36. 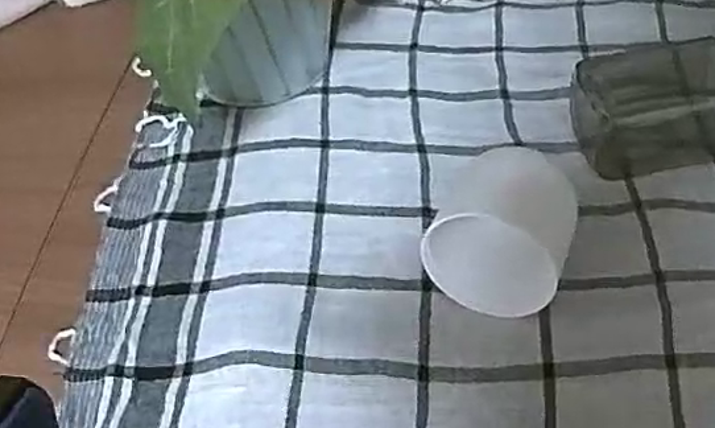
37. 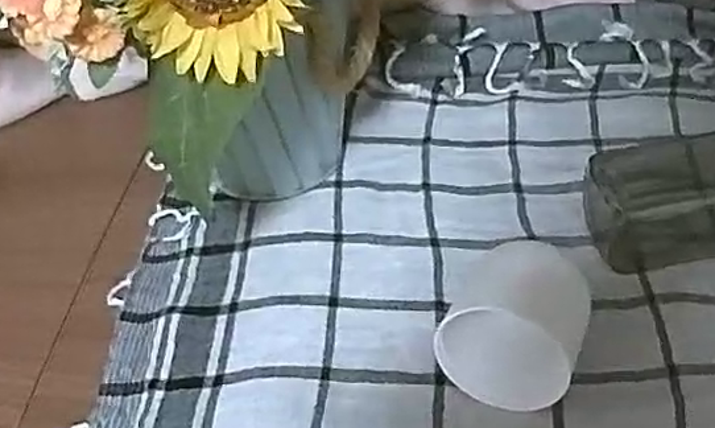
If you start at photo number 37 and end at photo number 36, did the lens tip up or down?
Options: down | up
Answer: down
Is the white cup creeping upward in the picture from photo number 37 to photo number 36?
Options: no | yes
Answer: yes
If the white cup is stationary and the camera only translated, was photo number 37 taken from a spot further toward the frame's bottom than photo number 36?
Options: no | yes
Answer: no
